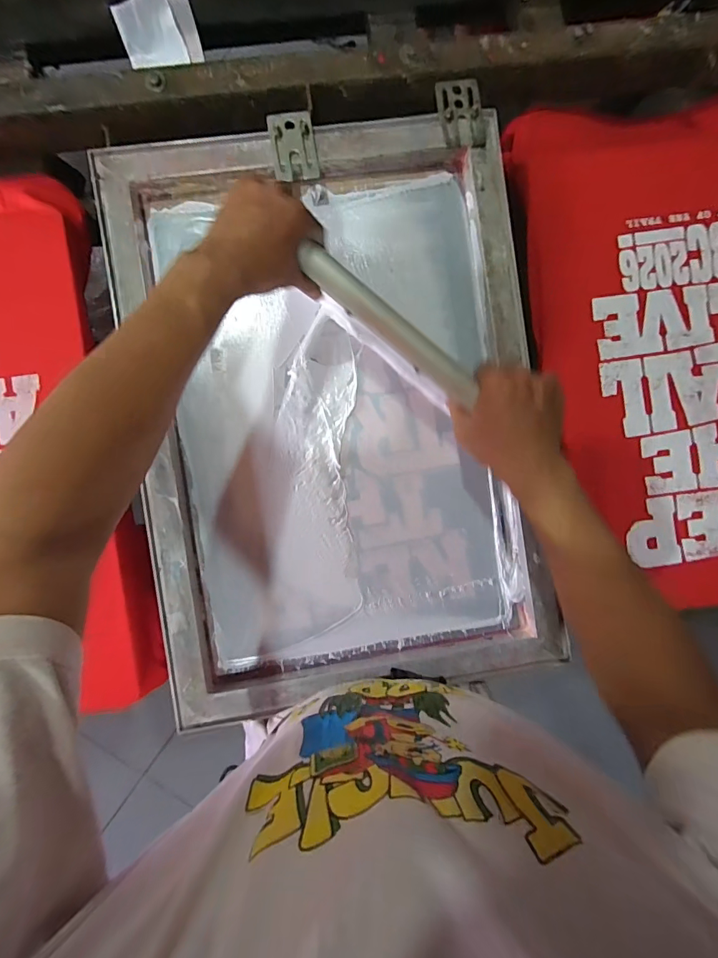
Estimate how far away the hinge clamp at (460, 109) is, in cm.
48.8
